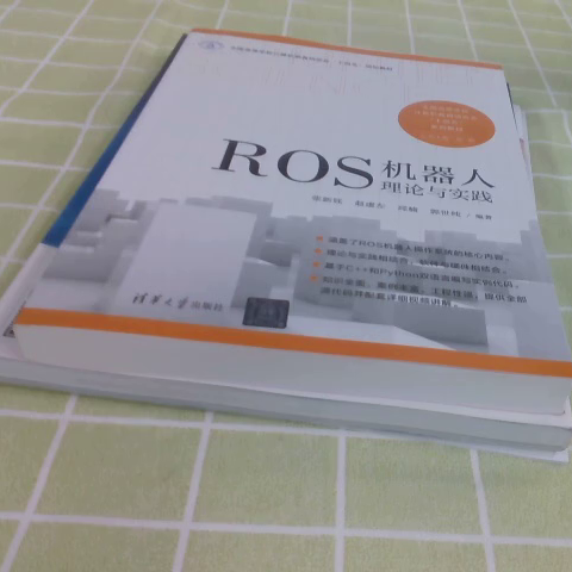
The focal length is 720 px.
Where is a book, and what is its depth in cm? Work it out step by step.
Location: (346, 203)
Edge pixels: (72, 199), (549, 265)
Size in pixels = √((549 - 72)² + (265 - 199)²) = 482 px
True size ≈ 20.9 cm
Distance from the camera = focal length · true size / size in pixels = 720 · 20.9 / 482 = 31.2 cm
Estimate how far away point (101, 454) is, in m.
0.25
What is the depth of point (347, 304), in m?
0.27
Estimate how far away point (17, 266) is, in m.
0.33
